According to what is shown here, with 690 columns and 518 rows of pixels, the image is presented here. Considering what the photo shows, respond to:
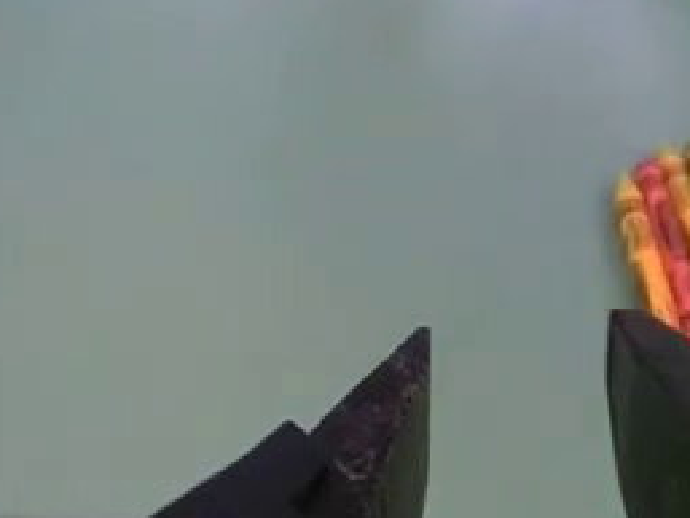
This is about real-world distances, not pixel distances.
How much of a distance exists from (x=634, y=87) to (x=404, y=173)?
112 millimetres

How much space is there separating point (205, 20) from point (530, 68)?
0.429ft

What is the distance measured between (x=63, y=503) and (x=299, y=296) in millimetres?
77

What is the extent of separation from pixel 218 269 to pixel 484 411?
0.269ft

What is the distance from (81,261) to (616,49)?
0.228 m

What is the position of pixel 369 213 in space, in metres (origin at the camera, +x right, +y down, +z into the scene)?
(0.008, -0.014, 0.261)

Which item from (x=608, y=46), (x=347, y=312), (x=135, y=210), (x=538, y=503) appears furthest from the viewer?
(x=608, y=46)

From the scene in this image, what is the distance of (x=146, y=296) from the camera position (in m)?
0.232

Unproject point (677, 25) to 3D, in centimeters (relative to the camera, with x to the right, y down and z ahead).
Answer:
(14.7, -10.3, 36.7)

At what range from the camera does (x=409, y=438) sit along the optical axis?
8.1 centimetres

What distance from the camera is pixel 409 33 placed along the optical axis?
13.71 inches

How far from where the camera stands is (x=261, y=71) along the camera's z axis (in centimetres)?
32.1

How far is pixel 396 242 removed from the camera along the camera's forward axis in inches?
9.90

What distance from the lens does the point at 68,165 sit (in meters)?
0.274

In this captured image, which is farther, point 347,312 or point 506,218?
point 506,218

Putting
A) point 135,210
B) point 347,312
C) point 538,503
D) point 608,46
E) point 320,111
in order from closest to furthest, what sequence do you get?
point 538,503 → point 347,312 → point 135,210 → point 320,111 → point 608,46

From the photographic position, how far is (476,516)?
0.186m

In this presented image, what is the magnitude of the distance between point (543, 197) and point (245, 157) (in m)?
0.096

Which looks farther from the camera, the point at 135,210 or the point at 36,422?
the point at 135,210

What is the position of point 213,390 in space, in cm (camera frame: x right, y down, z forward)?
(-3.0, 3.0, 21.0)

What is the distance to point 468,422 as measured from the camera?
204mm

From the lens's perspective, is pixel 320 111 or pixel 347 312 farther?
pixel 320 111

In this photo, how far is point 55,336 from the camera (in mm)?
221
